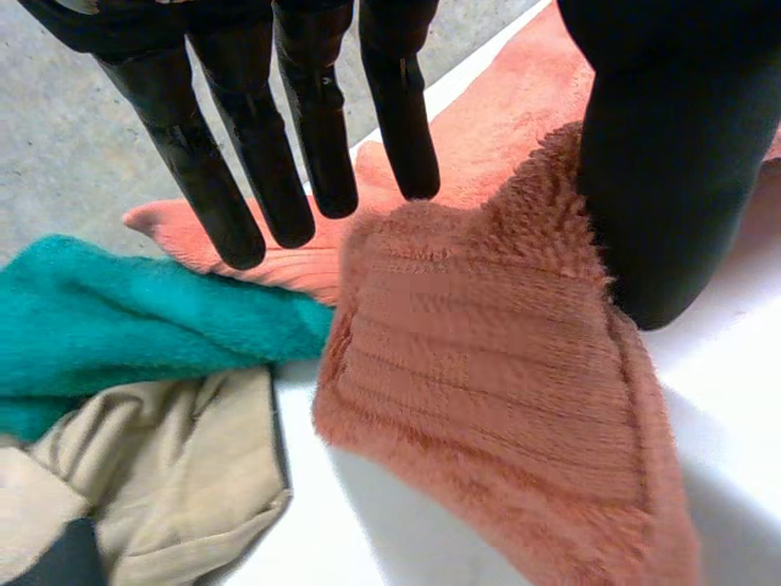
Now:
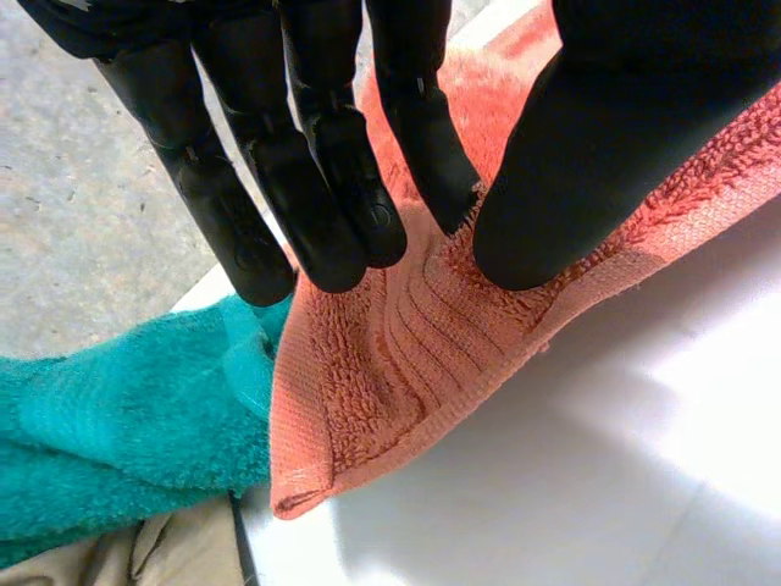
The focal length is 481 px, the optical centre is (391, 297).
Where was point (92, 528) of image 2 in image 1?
[175, 368]
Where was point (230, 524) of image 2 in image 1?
[269, 383]
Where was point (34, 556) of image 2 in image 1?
[132, 383]
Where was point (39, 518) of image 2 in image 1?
[145, 354]
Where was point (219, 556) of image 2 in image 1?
[260, 399]
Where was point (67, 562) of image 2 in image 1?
[154, 393]
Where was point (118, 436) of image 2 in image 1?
[201, 310]
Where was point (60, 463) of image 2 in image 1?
[157, 323]
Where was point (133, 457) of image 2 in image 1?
[212, 326]
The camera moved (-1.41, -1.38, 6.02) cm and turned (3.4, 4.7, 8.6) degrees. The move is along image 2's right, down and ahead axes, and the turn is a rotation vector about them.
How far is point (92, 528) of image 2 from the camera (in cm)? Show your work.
Match in image 1: (175, 368)
Lens distortion: small
Corrected for the turn = (175, 368) rotated by (-3.4, -4.7, -8.6) degrees = (139, 437)
Shift in y = 437 - 528 = -91 px
Pixels from centre = 437 - 297 = 140 px
Depth = (focal length × move down - pixels from centre × move ahead) / shift = (481 × (-1.38) - 140 × 6.02) / (-91) = (-663.78 - 842.8) / (-91) = -1506.58 / (-91) = 16.6 cm
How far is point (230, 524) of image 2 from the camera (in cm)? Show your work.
Match in image 1: (269, 383)
Lens distortion: small
Corrected for the turn = (269, 383) rotated by (-3.4, -4.7, -8.6) degrees = (241, 436)
Shift in y = 436 - 524 = -88 px
Pixels from centre = 436 - 297 = 139 px
Depth = (focal length × move down - pixels from centre × move ahead) / shift = (481 × (-1.38) - 139 × 6.02) / (-88) = (-663.78 - 836.78) / (-88) = -1500.56 / (-88) = 17.1 cm
